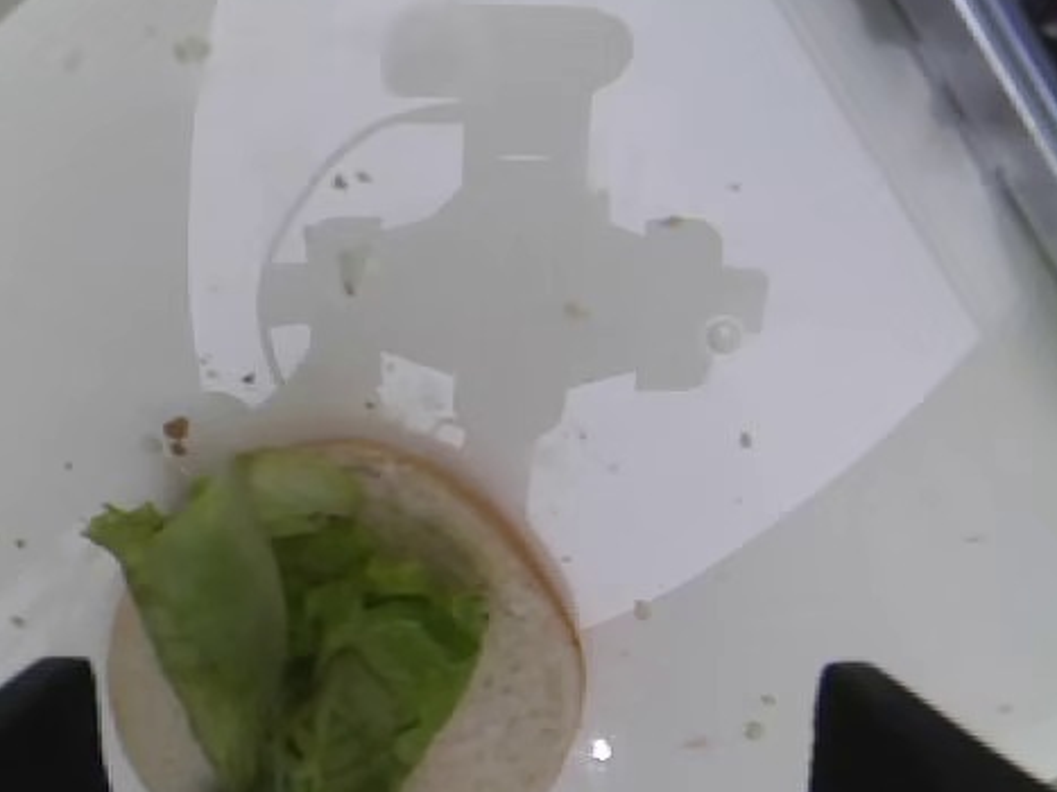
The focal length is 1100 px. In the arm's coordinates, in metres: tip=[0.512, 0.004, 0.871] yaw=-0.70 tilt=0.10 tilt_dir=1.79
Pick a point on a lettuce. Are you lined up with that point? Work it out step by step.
Lettuce: pixel (370, 661)
Spot straight below the gripper: (495, 464)
Gap right in the picture ≈ -0.019 m
Gap up in the picture ≈ -0.027 m
Picture right, in the arm's axes = (cos(yaw), sin(yaw)) = (cos(-0.70), sin(-0.70)) = (0.765, -0.644)
Picture up, in the arm's axes = (-sin(yaw), cos(yaw)) = (0.644, 0.765)
Move = gap right × picture right + gap up × picture up = -0.019 × (0.765, -0.644) + (-0.027) × (0.644, 0.765) = (-0.032, -0.008) m
New position = tip + move = (0.512, 0.004) + (-0.032, -0.008) = (0.480, -0.004) m
Distance to move = √((-0.032)² + (-0.008)²) = 0.033 m
Lined up (within 0.02 m)? 0.033 ≥ 0.02, so no
